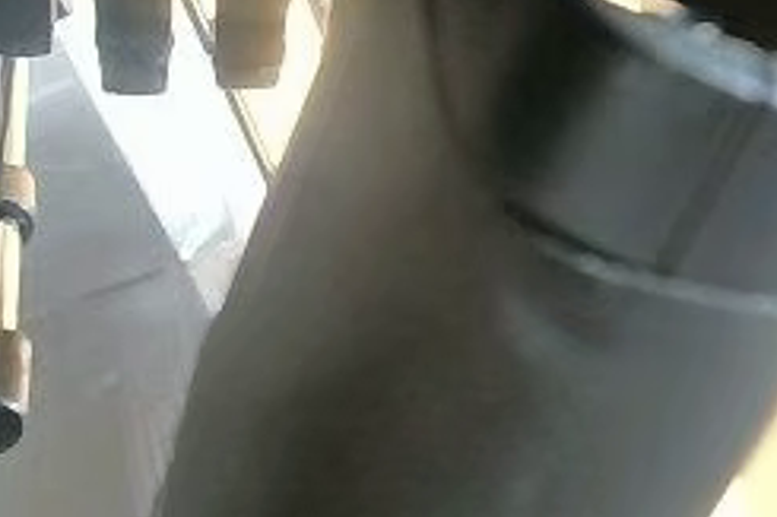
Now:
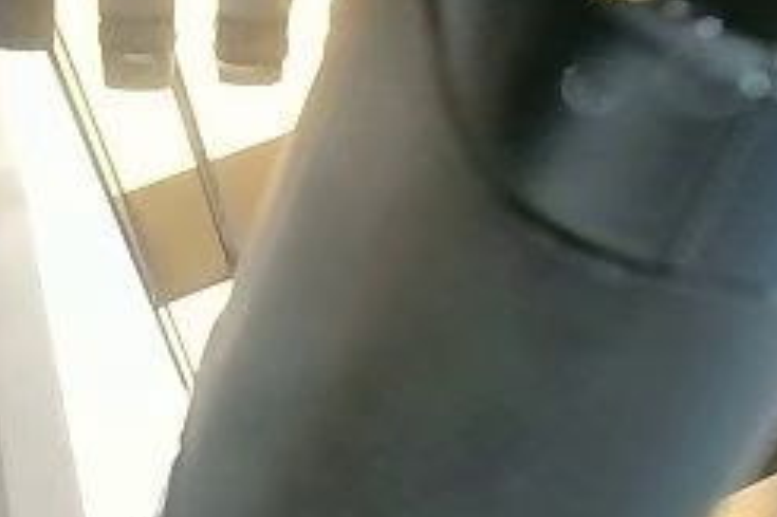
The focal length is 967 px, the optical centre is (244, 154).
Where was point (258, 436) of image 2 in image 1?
on the gripper
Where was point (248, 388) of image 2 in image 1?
on the gripper
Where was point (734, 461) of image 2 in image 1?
on the gripper
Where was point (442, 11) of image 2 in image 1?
on the gripper
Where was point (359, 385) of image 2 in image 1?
on the gripper
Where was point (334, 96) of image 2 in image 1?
on the gripper
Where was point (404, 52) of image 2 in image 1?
on the gripper
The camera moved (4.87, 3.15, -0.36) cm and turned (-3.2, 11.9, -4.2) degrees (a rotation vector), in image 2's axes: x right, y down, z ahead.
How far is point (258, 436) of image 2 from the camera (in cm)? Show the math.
Match in image 1: it moves with the camera, so can't triangulate
Depth by eye ≈ 6.9 cm
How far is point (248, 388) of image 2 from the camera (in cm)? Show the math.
Match in image 1: it moves with the camera, so can't triangulate
Depth by eye ≈ 6.9 cm
